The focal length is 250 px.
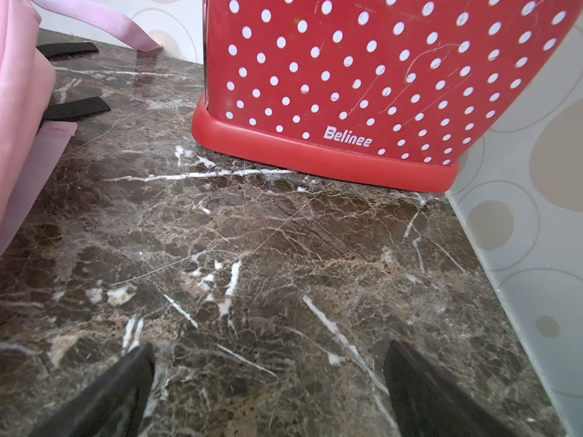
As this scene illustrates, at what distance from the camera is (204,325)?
0.155 meters

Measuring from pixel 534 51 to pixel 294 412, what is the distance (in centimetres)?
27.0

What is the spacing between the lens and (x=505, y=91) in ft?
0.664

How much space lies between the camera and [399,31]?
164 mm

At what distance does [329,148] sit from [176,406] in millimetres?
210

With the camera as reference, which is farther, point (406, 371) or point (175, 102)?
point (175, 102)

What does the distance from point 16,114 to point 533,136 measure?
45.8 centimetres

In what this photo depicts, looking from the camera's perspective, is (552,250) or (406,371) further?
(552,250)

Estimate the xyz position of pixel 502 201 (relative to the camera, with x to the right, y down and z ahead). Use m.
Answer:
(0.251, -0.019, 0.318)

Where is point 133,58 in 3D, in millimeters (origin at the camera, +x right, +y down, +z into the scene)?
(-211, -199, 306)

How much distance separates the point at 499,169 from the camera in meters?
0.326

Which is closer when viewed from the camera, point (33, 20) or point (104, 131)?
point (33, 20)

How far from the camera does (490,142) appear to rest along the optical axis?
0.341m

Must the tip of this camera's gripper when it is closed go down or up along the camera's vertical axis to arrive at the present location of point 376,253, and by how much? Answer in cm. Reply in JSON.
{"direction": "up", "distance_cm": 2.1}

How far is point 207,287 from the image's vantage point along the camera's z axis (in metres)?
0.169

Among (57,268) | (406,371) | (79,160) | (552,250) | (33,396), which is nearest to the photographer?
(406,371)

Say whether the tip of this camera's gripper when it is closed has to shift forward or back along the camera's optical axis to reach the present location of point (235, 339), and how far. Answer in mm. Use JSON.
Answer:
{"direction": "forward", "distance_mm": 60}

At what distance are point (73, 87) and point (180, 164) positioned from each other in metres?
0.158

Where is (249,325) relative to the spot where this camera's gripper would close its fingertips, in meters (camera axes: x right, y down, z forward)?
(-0.021, 0.016, 0.067)

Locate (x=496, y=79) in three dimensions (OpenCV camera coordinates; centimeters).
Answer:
(14.9, -9.5, 19.4)

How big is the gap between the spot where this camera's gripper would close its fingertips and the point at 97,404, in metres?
0.056

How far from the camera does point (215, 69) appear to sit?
0.182 metres

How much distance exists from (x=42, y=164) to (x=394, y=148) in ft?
0.995

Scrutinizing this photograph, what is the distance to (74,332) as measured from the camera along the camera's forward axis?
133 mm

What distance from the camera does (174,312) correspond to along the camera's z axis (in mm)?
153

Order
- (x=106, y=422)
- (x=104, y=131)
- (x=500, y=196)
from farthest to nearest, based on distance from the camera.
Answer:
(x=500, y=196), (x=104, y=131), (x=106, y=422)

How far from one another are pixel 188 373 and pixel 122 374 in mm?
77
